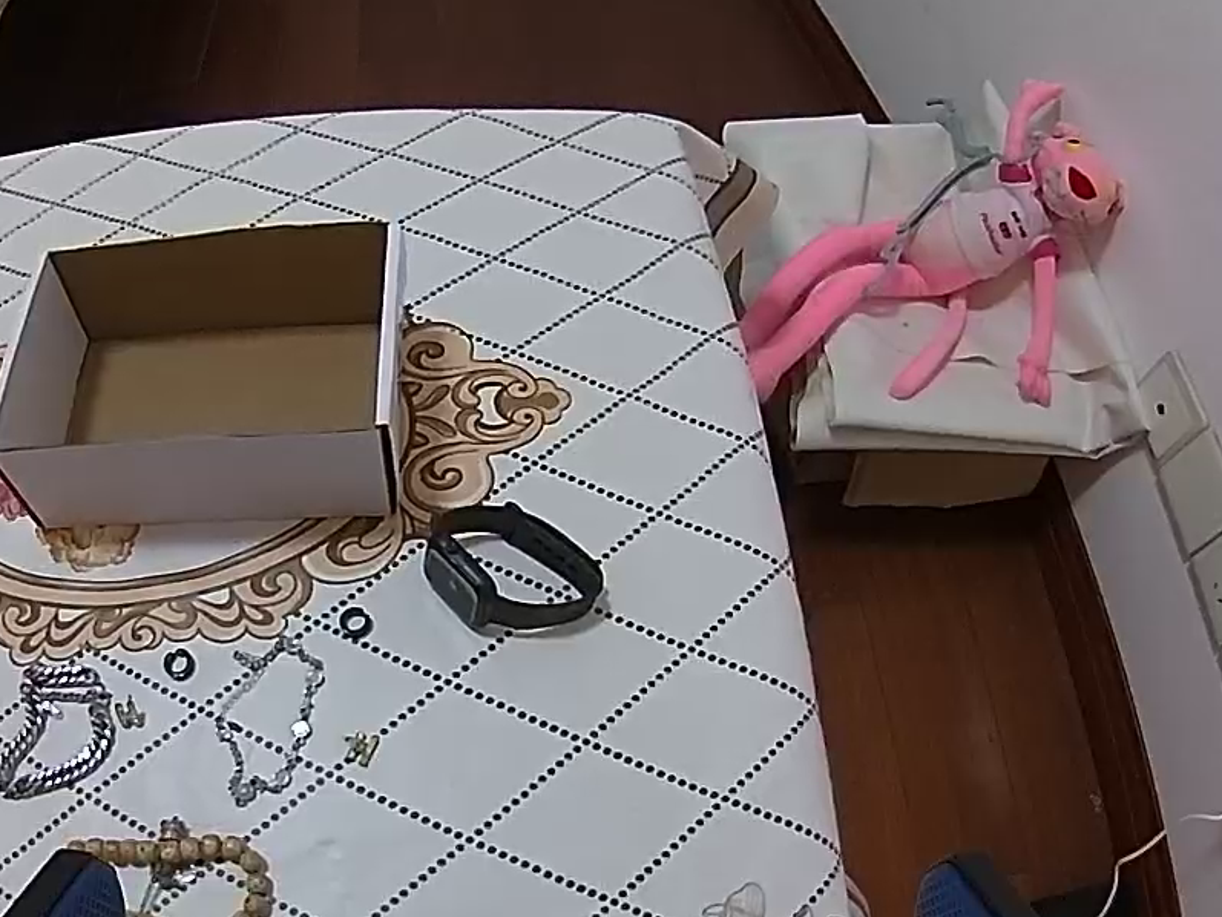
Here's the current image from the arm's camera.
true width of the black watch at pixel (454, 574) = 7.3 centimetres.
